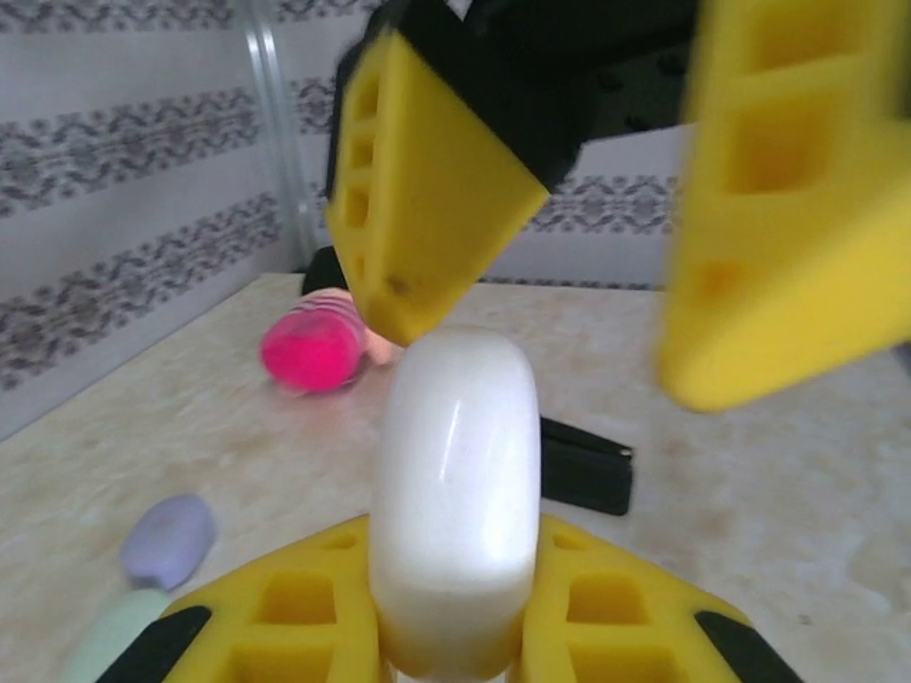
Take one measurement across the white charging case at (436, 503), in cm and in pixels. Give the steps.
Actual size ≈ 1.9 cm
Opposite edges: (375, 497), (540, 513)
Size in the image = sqrt((540 - 375)^2 + (513 - 497)^2) = 166 px
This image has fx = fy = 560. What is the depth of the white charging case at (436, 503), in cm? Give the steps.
Depth = focal length * actual size / size in the image = 560 * 1.9 / 166 = 6.4 cm
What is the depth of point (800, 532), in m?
0.31
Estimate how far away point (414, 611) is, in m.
0.06
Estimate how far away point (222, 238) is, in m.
0.70
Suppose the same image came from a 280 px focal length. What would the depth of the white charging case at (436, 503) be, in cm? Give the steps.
Depth = focal length * actual size / size in the image = 280 * 1.9 / 166 = 3.2 cm
